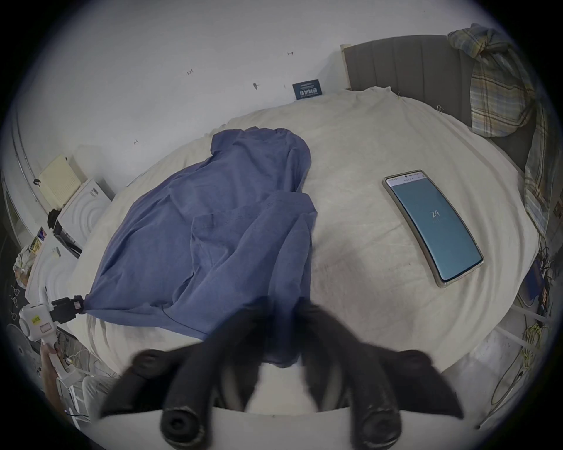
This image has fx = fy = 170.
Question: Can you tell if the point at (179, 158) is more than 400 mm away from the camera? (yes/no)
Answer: yes

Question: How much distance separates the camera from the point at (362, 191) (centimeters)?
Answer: 21.2 cm

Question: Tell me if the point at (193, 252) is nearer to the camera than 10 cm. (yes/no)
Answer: no

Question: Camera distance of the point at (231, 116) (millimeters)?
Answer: 906 mm

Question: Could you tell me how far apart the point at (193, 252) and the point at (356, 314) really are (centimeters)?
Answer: 21.0 cm

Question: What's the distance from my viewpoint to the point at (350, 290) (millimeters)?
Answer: 143 mm

